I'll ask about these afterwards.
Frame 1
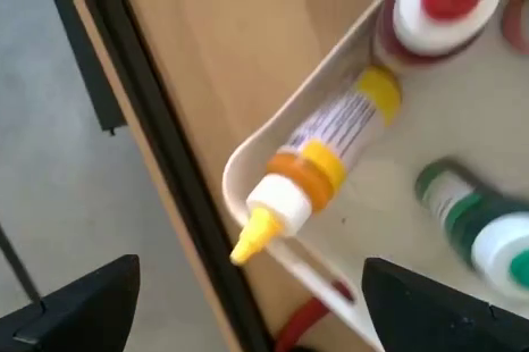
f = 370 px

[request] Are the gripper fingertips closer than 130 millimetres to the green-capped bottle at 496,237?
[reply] Yes
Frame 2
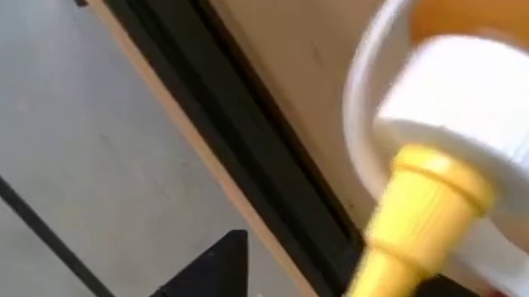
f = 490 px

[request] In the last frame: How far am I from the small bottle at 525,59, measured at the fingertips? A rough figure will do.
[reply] 64 millimetres
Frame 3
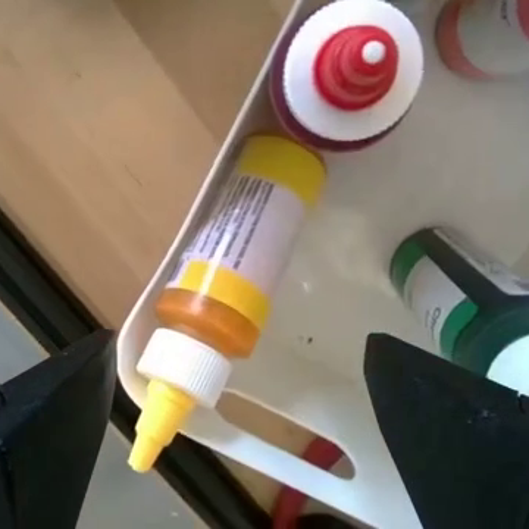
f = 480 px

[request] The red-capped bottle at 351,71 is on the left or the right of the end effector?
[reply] Right
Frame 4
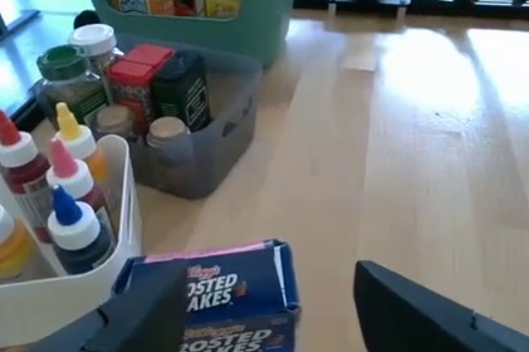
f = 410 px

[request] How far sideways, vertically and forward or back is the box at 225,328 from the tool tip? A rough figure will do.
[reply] 13 millimetres left, then 53 millimetres down, then 49 millimetres forward
